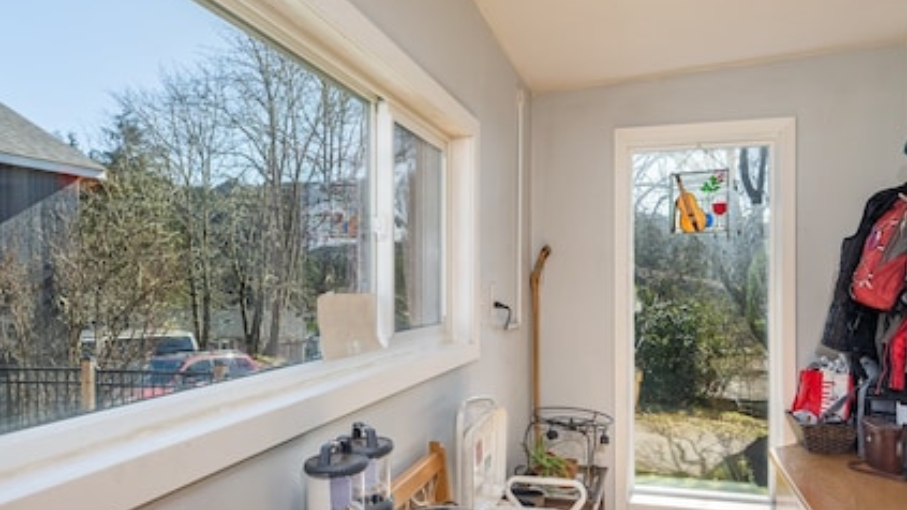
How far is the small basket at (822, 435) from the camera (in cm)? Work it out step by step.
Endpoints: (789, 424), (855, 430)
Real size ~ 29.9 cm
Size in the image = sqrt((855 - 789)**2 + (430 - 424)**2) = 66 px
Focal length ~ 600 px
Distance from the camera = focal length * real size / size in the image = 600 * 29.9 / 66 = 271.8 cm
